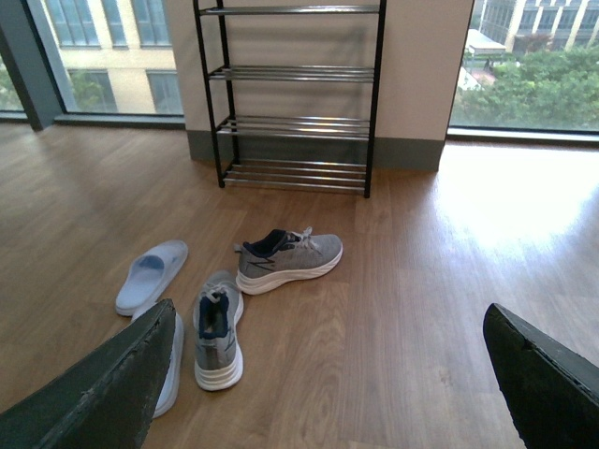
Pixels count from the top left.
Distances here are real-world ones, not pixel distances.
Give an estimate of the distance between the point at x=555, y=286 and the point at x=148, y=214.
Somewhere around 107.1 cm.
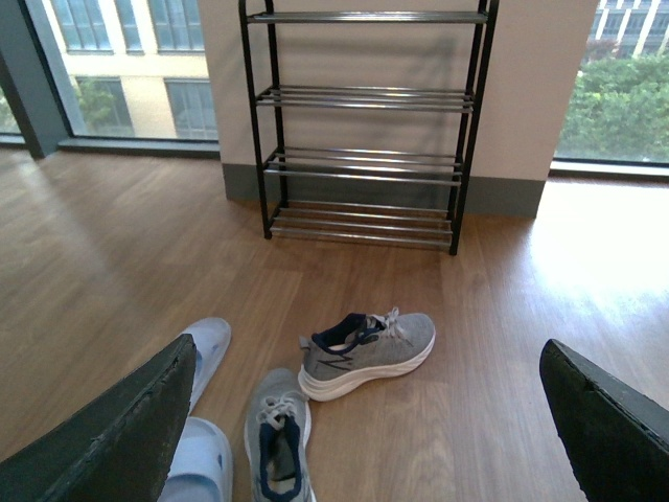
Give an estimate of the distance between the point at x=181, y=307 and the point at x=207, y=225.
Somewhere around 36.2 cm.
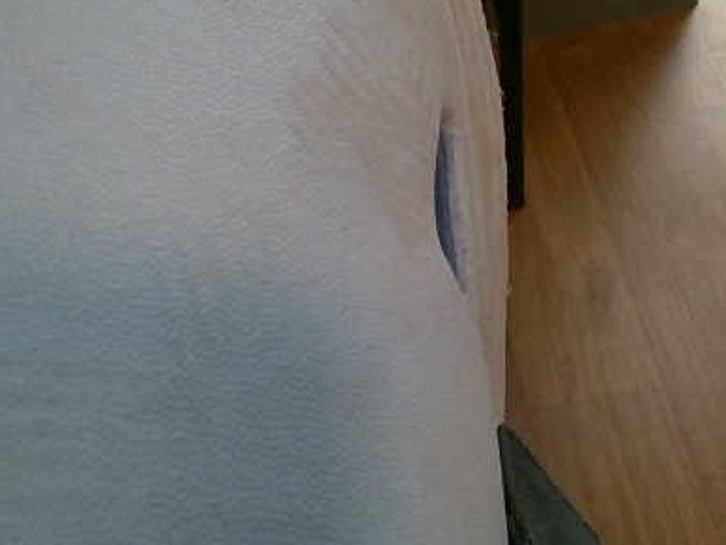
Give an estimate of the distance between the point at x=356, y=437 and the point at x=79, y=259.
Somewhere around 2.6 cm.
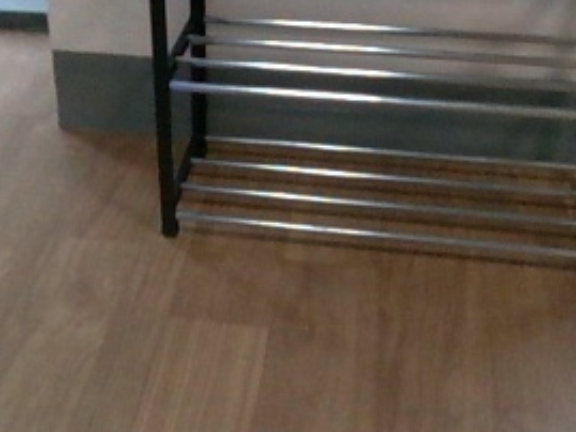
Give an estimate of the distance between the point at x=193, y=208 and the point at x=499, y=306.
Somewhere around 36.1 cm.
